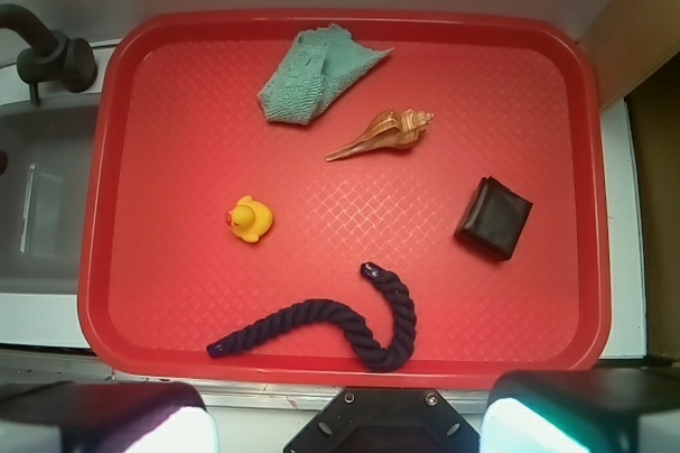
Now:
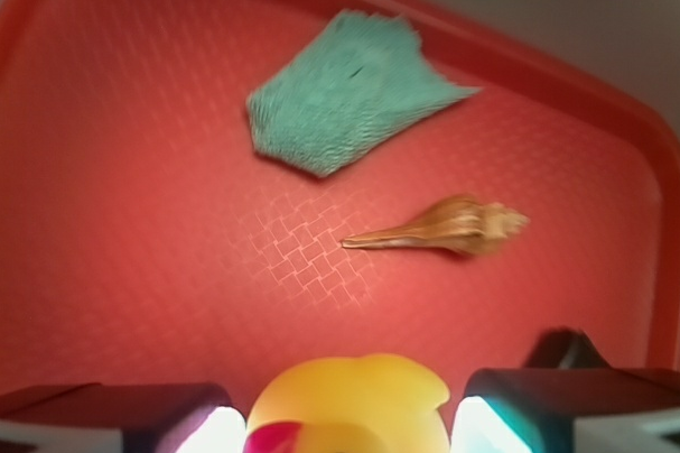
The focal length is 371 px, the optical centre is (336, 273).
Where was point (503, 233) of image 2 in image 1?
[413, 125]
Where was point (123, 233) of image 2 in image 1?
[208, 180]
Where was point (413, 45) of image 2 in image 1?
[347, 37]
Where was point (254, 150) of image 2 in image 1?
[267, 120]
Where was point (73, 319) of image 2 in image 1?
[190, 228]
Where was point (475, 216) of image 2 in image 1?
[392, 118]
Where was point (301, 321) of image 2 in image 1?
[310, 207]
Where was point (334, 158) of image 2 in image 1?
[306, 110]
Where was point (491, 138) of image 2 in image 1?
[411, 76]
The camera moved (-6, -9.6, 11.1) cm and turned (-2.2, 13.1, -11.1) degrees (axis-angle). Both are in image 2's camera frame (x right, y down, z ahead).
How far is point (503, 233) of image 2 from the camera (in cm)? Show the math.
Same point in image 1: (413, 125)
Lens distortion: small
Without the rotation = (413, 125) rotated by (2.2, -13.1, 11.1) degrees = (356, 122)
Disparity in x = 356 - 503 = -147 px
Pixels from centre = 356 - 336 = 20 px
Depth = (focal length · move right - pixels from centre · move ahead) / disparity = (371 · (-6) - 20 · 11.1) / (-147) = (-2226 - 222) / (-147) = -2448 / (-147) = 16.7 cm
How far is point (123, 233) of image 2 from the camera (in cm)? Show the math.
Same point in image 1: (208, 180)
Lens distortion: small
Without the rotation = (208, 180) rotated by (2.2, -13.1, 11.1) degrees = (127, 119)
Disparity in y = 119 - 233 = -114 px
Pixels from centre = 119 - 273 = -154 px
Depth = (focal length · move down - pixels from centre · move ahead) / disparity = (371 · (-9.6) - (-154) · 11.1) / (-114) = (-3561.6 - (-1709.4)) / (-114) = -1852.2 / (-114) = 16.2 cm
